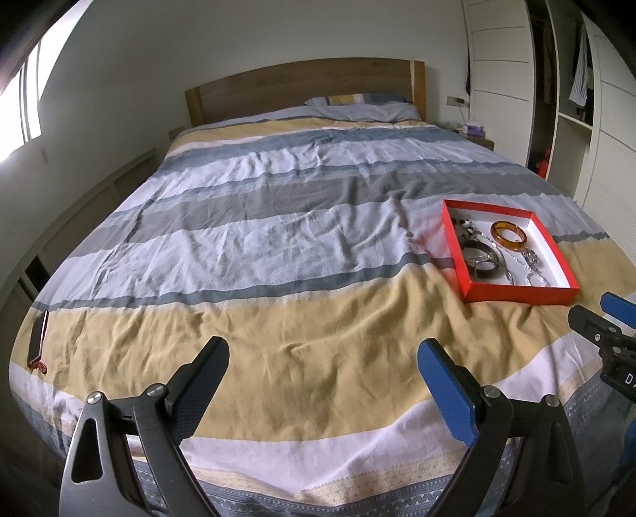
For this photo, is pixel 474,123 or pixel 437,366 closer to the camera? Tell me briefly. Answer: Looks like pixel 437,366.
how far is it pixel 437,366 to pixel 490,145
I need it in millimetres. Tell me briefly. Answer: About 2097 mm apart.
Tell me: pixel 146,353 or pixel 255,460, which is nearer the camera? Tell me briefly. Answer: Pixel 255,460 is closer to the camera.
